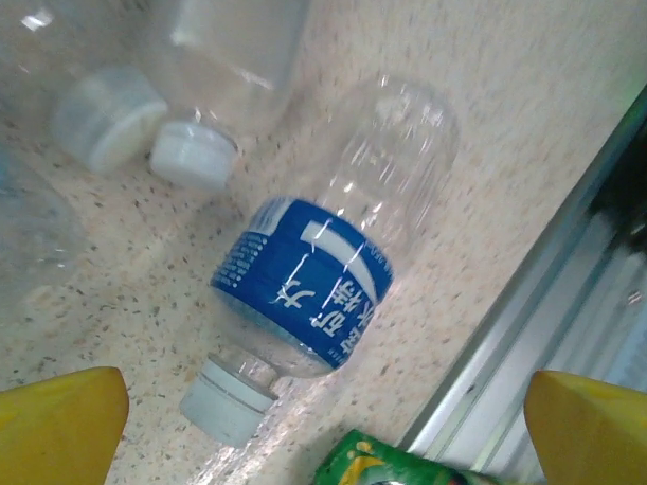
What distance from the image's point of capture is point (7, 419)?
0.07m

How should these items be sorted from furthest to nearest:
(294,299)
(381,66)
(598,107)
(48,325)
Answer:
(598,107), (381,66), (48,325), (294,299)

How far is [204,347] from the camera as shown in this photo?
0.609 feet

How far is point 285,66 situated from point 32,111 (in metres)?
0.11

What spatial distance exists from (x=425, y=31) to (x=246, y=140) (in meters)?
0.14

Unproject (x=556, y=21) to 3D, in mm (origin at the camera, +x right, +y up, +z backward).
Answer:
(167, 158, -294)

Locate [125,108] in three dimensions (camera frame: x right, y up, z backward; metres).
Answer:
(-0.069, 0.047, -0.142)

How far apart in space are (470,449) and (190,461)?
148 millimetres

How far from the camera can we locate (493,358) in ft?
0.78

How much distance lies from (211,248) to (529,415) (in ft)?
0.47

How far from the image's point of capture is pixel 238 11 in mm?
150

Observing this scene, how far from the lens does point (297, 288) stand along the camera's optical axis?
0.14 meters

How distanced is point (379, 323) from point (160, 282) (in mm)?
111

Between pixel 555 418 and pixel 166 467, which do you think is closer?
pixel 555 418

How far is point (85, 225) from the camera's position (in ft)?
0.57

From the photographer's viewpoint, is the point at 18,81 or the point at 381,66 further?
the point at 381,66

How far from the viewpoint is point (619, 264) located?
28.8cm

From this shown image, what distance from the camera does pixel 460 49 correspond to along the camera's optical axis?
10.20 inches

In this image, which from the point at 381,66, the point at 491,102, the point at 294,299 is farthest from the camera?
the point at 491,102

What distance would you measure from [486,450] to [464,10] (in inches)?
10.57

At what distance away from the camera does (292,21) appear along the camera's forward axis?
0.16 metres

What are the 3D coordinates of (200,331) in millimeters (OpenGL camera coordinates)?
(-56, -40, -186)

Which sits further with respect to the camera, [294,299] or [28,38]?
[28,38]
